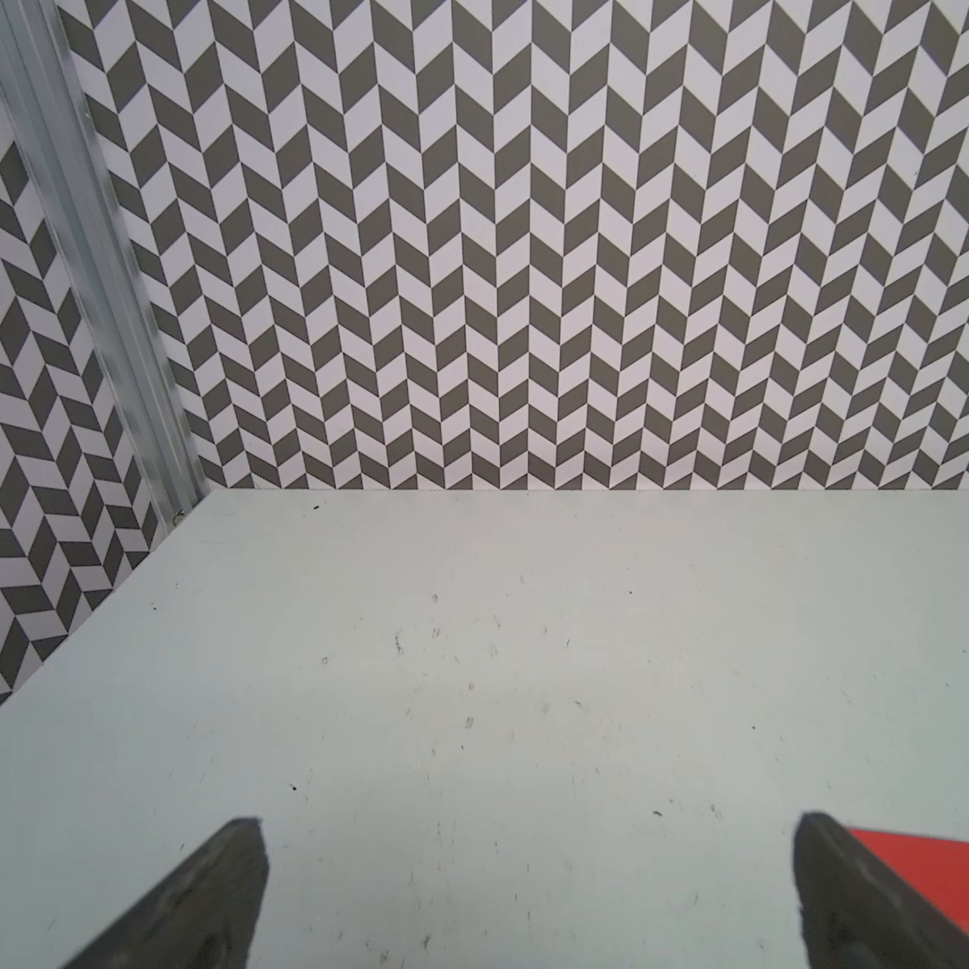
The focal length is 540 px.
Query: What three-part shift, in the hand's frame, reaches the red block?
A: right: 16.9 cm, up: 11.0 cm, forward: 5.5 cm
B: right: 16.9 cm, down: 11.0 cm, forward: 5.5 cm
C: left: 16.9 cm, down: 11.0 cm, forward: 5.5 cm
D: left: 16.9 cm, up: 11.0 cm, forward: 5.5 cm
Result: B
